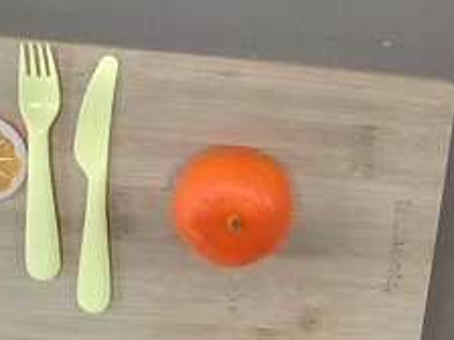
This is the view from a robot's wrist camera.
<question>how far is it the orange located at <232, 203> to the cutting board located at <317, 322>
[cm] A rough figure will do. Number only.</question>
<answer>13</answer>
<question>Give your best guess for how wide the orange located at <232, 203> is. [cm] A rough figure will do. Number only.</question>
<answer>7</answer>
